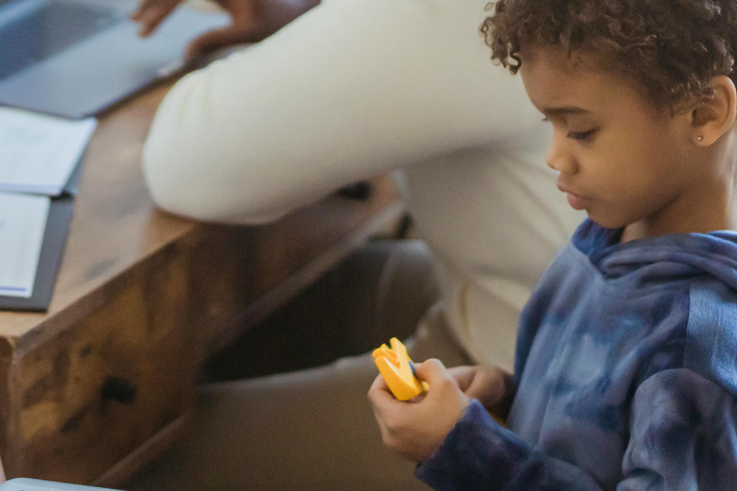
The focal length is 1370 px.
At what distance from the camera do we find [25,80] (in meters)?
1.53

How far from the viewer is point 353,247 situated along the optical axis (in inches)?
65.9

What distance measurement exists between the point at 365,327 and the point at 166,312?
52cm

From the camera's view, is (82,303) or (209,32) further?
(209,32)

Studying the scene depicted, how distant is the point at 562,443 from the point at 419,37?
397 millimetres

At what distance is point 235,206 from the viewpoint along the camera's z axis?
128 cm

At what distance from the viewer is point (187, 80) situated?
1.35 meters

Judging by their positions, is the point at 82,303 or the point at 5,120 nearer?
the point at 82,303

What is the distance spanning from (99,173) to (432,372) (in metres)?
0.53

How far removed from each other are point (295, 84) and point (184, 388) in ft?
1.14

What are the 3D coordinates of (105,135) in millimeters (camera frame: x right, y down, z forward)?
(-282, -117, 1453)

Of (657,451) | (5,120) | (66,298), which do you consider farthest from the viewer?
(5,120)

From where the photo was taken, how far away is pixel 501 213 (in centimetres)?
131

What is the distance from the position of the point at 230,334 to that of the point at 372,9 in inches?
16.3

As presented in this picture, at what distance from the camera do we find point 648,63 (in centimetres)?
90

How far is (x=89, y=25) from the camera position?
1.71 m

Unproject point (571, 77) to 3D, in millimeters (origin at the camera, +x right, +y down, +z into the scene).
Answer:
(135, -113, 930)

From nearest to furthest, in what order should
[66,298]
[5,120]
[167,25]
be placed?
[66,298] < [5,120] < [167,25]

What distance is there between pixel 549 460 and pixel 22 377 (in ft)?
1.41

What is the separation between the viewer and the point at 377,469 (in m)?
1.36

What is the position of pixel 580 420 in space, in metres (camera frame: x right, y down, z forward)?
(0.14, 0.12, 0.97)

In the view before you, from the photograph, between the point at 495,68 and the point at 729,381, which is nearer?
the point at 729,381

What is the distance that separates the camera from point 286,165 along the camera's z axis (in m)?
1.26
